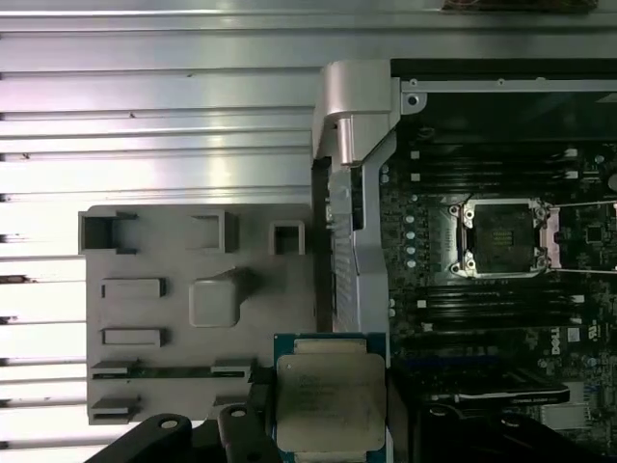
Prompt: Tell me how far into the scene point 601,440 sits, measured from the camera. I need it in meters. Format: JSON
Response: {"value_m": 0.366}

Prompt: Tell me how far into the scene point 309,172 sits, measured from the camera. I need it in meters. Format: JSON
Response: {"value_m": 0.377}

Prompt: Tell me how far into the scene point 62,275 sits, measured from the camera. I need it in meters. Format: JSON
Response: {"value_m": 0.369}

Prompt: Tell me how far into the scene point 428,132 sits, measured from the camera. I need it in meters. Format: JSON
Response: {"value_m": 0.332}

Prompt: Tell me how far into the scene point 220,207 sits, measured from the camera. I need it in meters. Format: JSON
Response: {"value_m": 0.371}

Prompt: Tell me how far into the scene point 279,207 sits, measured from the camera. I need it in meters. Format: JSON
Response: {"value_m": 0.371}

